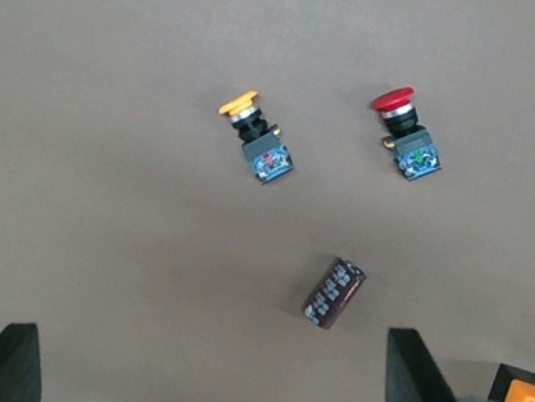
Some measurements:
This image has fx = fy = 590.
Relative to the gripper, the red-capped button is on the right.
In the wrist view, the vertical jog that puts the tool tip in line with the red-capped button is 1.7 in up.
